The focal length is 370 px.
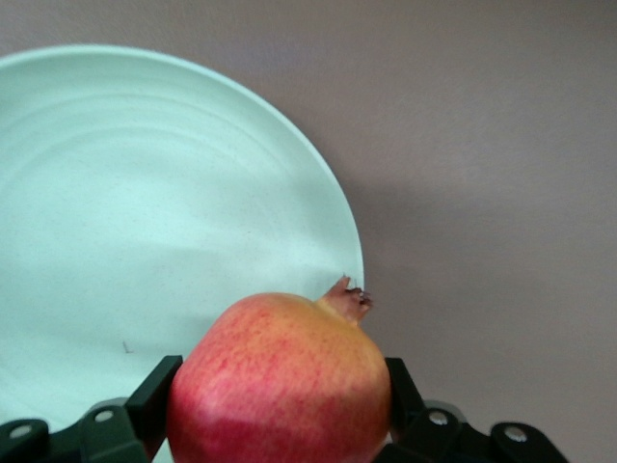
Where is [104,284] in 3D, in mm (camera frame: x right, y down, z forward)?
(-105, 26, 188)

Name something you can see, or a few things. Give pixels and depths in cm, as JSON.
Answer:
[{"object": "small brown crown", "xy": [346, 301], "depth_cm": 14.9}]

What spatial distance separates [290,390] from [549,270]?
0.19 metres

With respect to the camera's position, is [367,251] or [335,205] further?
[367,251]

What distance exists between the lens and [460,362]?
0.766 ft

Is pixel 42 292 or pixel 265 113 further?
pixel 42 292

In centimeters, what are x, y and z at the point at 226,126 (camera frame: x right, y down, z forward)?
(-4.0, -4.9, 17.4)

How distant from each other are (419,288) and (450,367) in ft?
0.20

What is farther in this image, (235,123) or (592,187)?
(592,187)

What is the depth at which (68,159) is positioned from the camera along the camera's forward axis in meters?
0.17

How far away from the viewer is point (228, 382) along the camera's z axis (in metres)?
0.12

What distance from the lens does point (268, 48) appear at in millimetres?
178

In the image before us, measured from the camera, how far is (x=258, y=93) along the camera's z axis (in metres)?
0.18

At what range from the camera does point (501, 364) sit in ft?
0.78

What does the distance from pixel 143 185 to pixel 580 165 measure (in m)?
0.24

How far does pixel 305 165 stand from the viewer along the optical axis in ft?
0.59

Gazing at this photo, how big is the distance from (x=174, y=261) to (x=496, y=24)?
0.672 ft

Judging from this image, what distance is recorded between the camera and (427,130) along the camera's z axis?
0.20 meters
